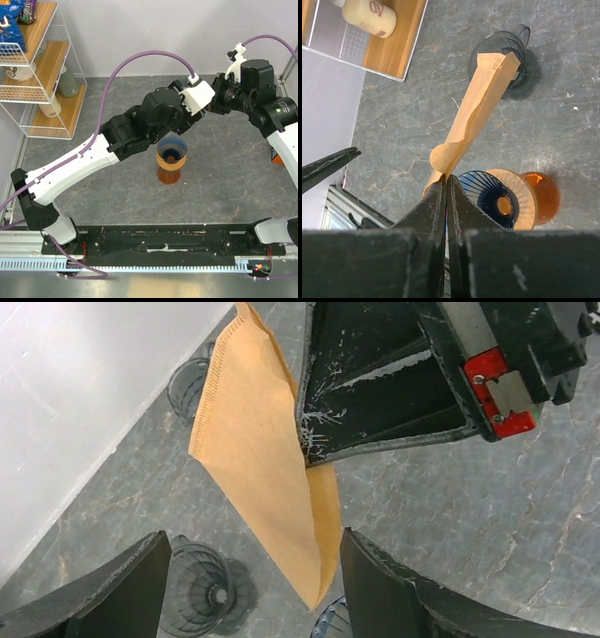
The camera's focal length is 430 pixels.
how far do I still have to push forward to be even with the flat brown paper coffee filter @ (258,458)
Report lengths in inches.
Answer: approx. 1.8 inches
